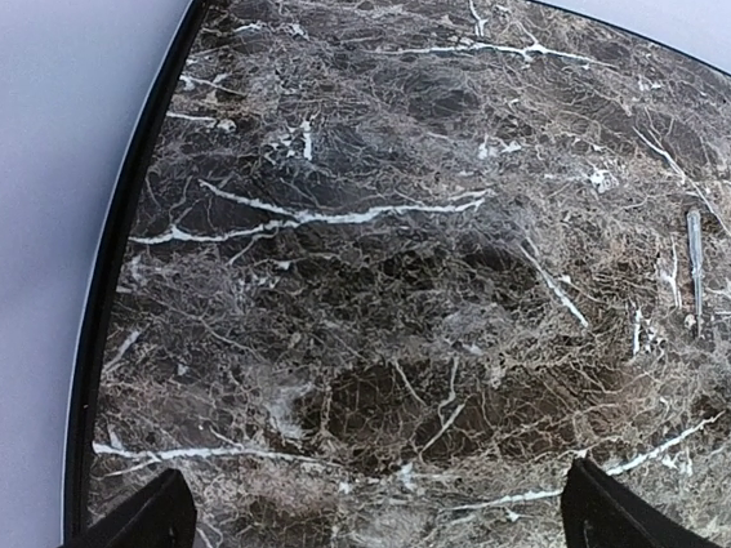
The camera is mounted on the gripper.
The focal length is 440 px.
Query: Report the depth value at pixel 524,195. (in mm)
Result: That's 351 millimeters.
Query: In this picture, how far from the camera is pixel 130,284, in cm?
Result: Pixel 130,284 sits about 30.3 centimeters away.
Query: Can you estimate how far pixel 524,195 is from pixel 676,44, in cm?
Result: roughly 42.2 centimeters
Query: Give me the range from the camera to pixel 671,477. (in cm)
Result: 29.0 centimeters, roughly.
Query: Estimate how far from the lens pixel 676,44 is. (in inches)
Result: About 18.3 inches.
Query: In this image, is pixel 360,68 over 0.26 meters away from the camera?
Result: yes
